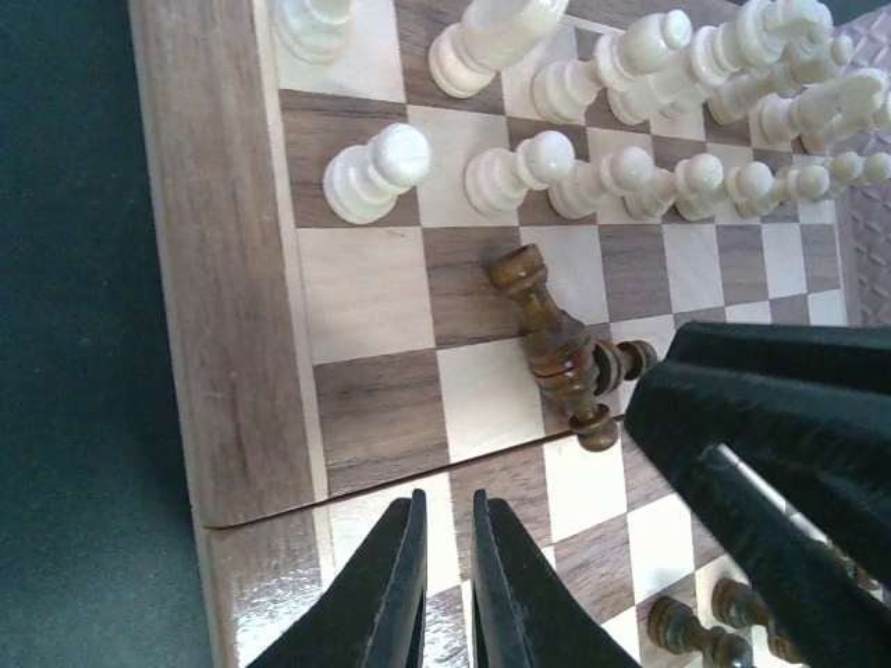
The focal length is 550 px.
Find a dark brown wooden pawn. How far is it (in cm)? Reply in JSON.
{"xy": [558, 340], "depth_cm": 13.8}
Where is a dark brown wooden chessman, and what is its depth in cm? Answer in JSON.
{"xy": [675, 629], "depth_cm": 16.5}
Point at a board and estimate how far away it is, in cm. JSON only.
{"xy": [351, 372], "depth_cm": 12.1}
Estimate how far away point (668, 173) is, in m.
0.16
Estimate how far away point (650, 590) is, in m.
0.17
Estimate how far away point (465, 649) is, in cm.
13.5
